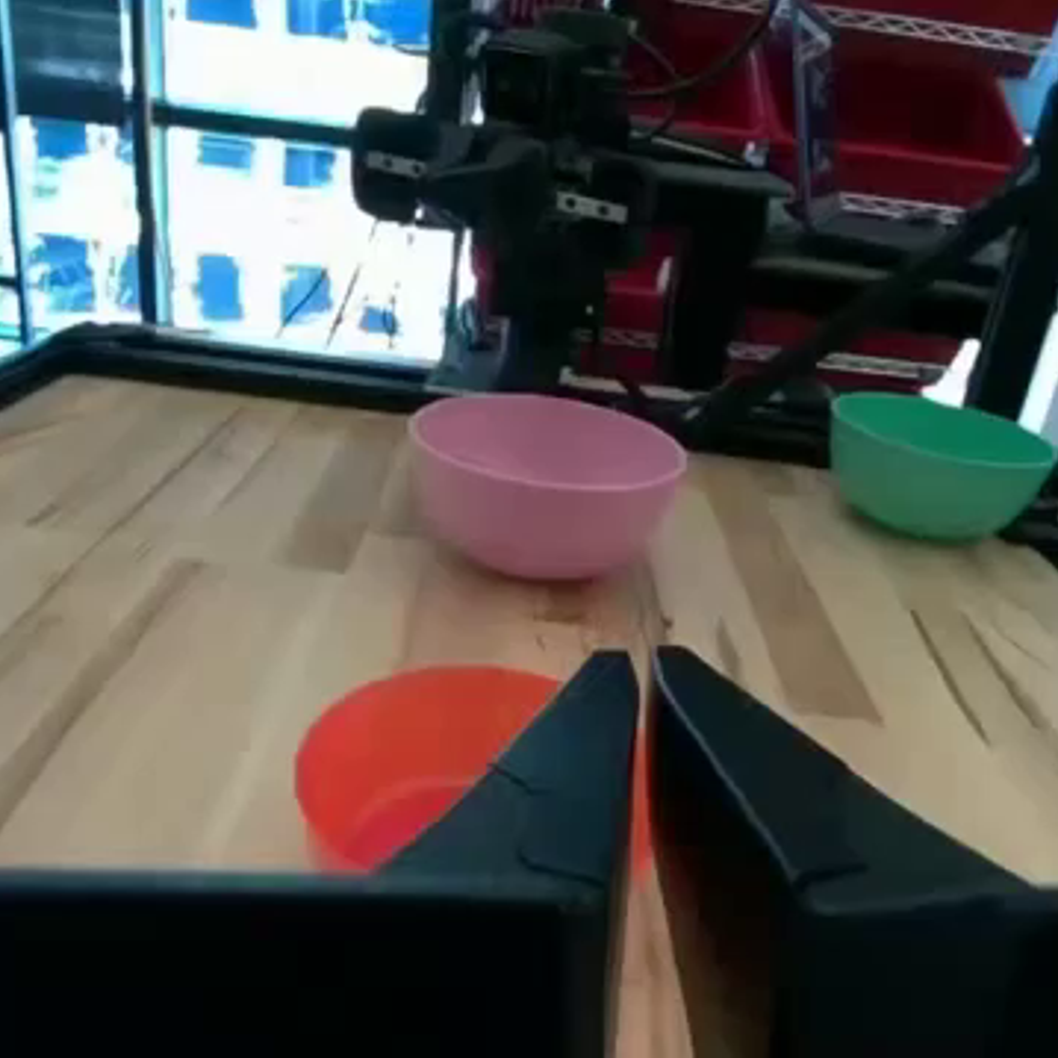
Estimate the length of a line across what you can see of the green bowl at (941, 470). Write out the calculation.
Real size ≈ 13.6 cm
Edges: (832, 447), (1036, 494)
Size in the image = √((1036 − 832)² + (494 − 447)²) = 209 px
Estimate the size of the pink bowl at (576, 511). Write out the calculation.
Real size ≈ 13.4 cm
Edges: (417, 487), (673, 487)
Size in the image = 673 − 417 = 256 px
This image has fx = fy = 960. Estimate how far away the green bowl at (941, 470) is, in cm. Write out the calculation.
Depth = focal length × real size / size in the image = 960 × 13.6 / 209 = 62.5 cm
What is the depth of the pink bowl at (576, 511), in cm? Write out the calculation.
Depth = focal length × real size / size in the image = 960 × 13.4 / 256 = 50.2 cm
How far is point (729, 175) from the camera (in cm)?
113.7
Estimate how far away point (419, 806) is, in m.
0.341
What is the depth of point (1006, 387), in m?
0.782
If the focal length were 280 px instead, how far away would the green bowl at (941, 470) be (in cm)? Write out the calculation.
Depth = focal length × real size / size in the image = 280 × 13.6 / 209 = 18.2 cm
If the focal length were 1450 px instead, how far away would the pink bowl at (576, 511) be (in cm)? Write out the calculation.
Depth = focal length × real size / size in the image = 1450 × 13.4 / 256 = 75.9 cm
